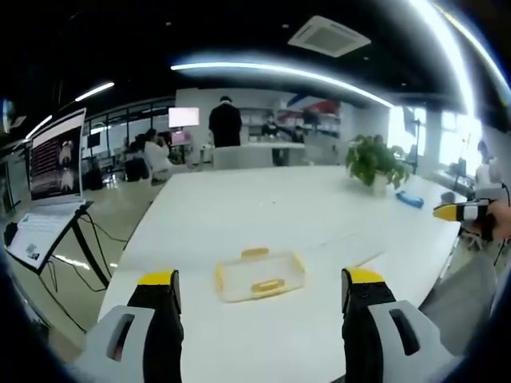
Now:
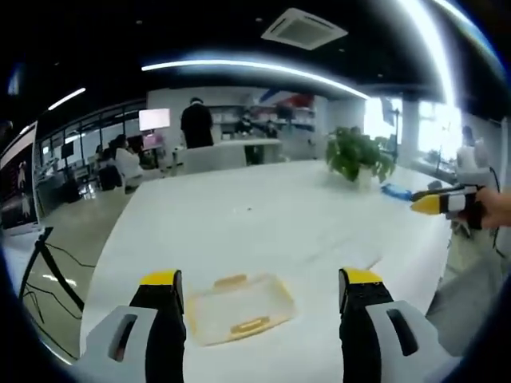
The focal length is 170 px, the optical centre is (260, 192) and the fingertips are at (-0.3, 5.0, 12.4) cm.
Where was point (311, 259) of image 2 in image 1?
[324, 244]
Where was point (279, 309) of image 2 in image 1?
[294, 276]
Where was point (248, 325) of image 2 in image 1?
[266, 284]
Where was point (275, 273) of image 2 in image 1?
[293, 249]
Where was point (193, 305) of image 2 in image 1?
[222, 270]
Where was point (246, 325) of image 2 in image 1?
[264, 285]
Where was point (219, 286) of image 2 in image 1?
[246, 255]
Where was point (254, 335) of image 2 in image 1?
[271, 297]
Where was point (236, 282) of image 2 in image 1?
[260, 253]
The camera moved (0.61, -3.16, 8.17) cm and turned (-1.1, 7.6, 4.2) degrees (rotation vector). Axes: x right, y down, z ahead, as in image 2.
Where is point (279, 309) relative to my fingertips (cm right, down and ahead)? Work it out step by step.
Match in image 1: (294, 276)
Lens distortion: too large to triangulate
Depth: about 23.2 cm
Right of the camera: about 3.3 cm
Down from the camera: about 19.3 cm
From the fingertips = (right, down, depth) - fingertips = (3.3, 19.3, 23.2) - (-0.3, 5.0, 12.4) = (3.6, 14.3, 10.8) cm
Between the fingers? no
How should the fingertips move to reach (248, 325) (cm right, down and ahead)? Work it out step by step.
Match in image 1: (266, 284)
Lens distortion: too large to triangulate
Depth: about 17.9 cm
Right of the camera: about -1.6 cm
Down from the camera: about 18.1 cm
From the fingertips = (right, down, depth) - fingertips = (-1.6, 18.1, 17.9) - (-0.3, 5.0, 12.4) = (-1.3, 13.1, 5.5) cm
Between the fingers? no
